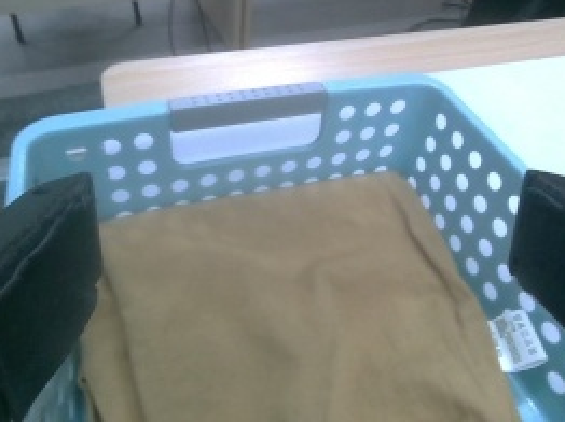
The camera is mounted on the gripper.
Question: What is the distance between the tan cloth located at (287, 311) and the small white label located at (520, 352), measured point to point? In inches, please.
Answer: 3.9 inches or so.

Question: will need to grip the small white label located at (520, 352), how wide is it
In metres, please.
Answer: My estimate is 0.017 metres.

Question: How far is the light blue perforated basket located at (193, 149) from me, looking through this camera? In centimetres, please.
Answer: It's 25.0 centimetres away.

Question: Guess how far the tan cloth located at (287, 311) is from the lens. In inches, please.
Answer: About 8.3 inches.

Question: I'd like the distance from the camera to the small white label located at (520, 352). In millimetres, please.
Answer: About 195 millimetres from the camera.

